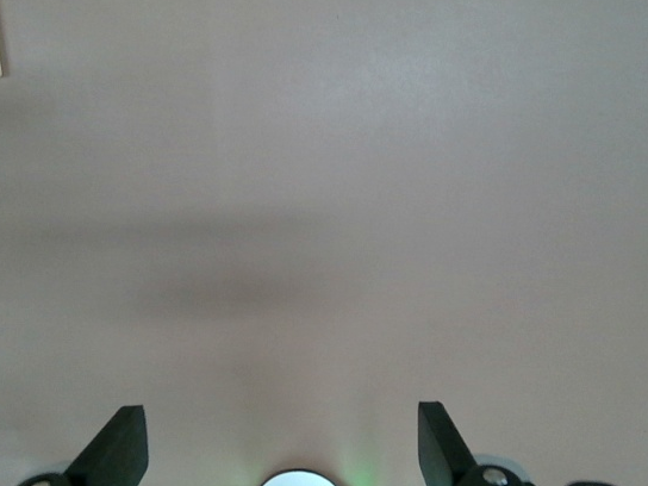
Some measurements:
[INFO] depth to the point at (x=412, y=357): 26.5 inches
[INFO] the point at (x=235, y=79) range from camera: 23.2 inches
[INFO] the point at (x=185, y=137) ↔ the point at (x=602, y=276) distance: 23.6 inches
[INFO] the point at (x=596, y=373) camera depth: 26.5 inches
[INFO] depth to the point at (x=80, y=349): 26.5 inches
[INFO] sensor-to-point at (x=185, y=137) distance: 23.8 inches
